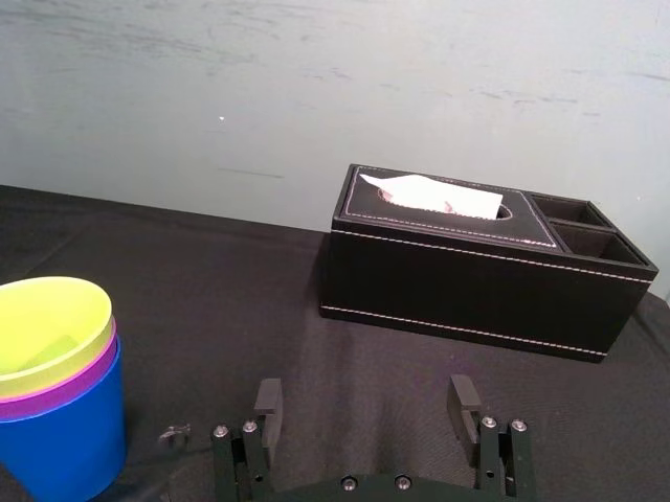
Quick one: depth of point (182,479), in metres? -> 0.225
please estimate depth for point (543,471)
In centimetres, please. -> 25.5
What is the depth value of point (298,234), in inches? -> 18.5
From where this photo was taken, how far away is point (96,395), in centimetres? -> 17.7
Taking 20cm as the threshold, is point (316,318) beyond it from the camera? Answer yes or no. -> Yes.
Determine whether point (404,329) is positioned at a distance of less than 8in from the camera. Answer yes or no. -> No.
